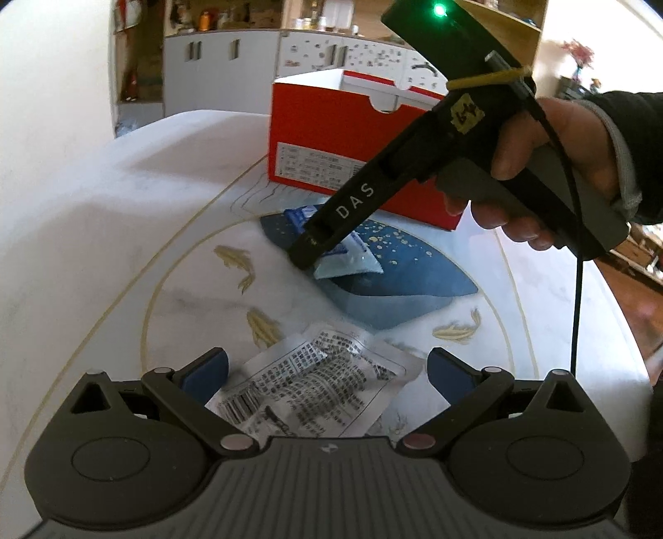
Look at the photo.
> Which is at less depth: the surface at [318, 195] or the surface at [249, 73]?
That would be the surface at [318, 195].
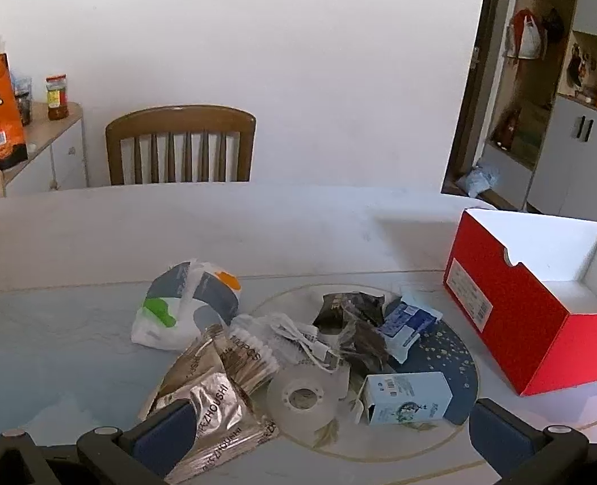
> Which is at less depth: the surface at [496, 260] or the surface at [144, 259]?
That would be the surface at [496, 260].
